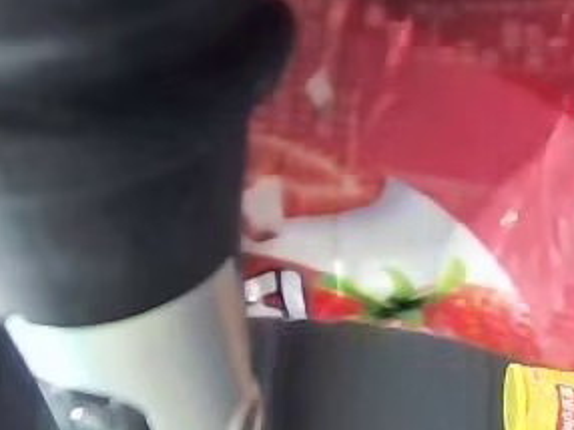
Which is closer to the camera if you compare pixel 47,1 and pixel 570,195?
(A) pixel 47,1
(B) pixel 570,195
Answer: A
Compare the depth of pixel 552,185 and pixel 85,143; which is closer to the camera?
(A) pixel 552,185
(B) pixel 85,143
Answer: B
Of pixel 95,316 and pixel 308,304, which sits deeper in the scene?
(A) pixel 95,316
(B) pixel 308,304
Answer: B
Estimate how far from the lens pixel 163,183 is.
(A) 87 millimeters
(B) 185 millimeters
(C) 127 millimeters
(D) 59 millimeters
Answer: D
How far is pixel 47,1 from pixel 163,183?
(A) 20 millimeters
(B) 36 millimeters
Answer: A
